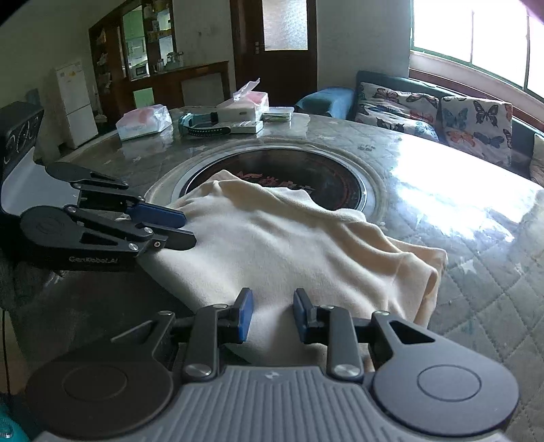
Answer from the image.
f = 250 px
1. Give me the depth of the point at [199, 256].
Estimated at 17.8 cm.
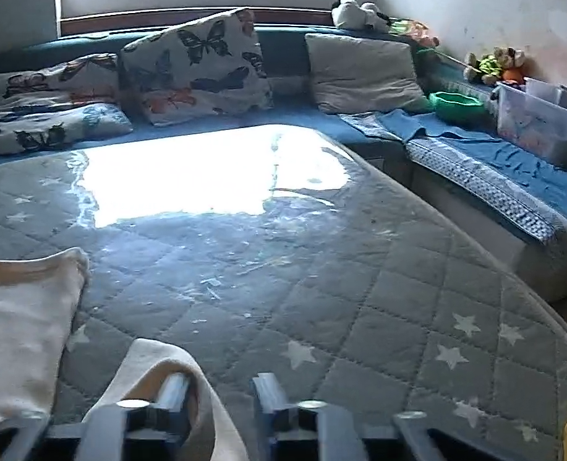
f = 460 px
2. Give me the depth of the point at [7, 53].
Estimated at 163.6 cm.
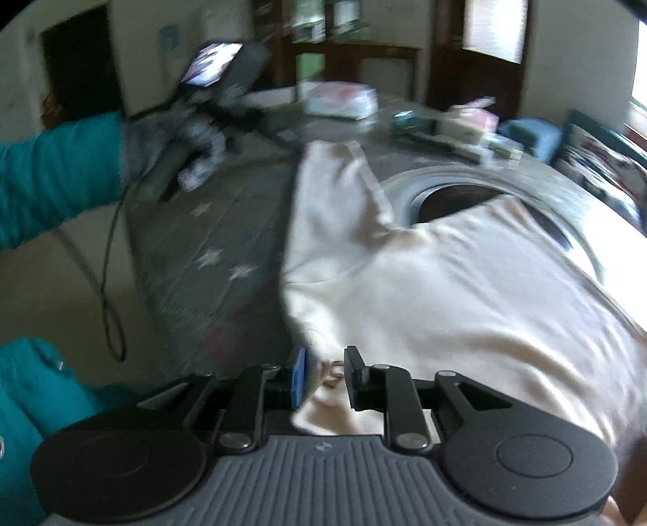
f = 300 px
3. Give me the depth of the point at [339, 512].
Estimated at 3.6 cm.
